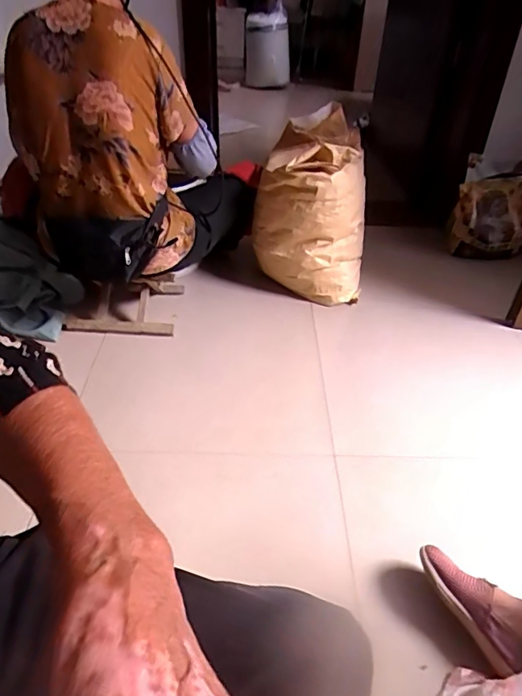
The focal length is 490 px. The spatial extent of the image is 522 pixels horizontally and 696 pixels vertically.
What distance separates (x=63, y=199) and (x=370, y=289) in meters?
0.934

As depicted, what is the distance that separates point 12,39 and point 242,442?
98.0 centimetres

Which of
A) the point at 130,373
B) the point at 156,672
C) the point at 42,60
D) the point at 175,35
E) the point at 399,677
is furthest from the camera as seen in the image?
the point at 175,35

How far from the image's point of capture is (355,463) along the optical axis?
107.2 centimetres

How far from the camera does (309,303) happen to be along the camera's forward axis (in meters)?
1.518

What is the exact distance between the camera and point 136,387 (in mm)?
1265

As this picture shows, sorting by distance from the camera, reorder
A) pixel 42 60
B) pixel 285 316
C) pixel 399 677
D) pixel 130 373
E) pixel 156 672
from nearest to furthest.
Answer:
pixel 156 672 < pixel 399 677 < pixel 42 60 < pixel 130 373 < pixel 285 316

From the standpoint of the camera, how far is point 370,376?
1.588 metres

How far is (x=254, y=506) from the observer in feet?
3.248

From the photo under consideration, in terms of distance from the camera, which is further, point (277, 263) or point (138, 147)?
point (277, 263)

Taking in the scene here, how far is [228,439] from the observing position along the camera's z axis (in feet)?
3.599

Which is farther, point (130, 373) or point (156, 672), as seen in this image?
point (130, 373)

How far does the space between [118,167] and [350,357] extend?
0.895 meters

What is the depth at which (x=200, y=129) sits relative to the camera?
1166 millimetres

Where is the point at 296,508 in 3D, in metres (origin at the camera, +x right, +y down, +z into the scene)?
(0.072, 0.321, 0.984)

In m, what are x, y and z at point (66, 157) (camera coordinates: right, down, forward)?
(-0.422, -0.413, 1.070)

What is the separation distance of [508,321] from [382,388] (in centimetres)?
42.3

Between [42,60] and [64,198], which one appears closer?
[42,60]

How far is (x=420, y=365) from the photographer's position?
155.8 cm

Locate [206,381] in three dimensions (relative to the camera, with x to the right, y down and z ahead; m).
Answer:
(-0.140, 0.086, 1.270)

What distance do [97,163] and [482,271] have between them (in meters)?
1.238

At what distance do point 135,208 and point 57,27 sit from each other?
0.380 m

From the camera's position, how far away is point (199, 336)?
53.60 inches
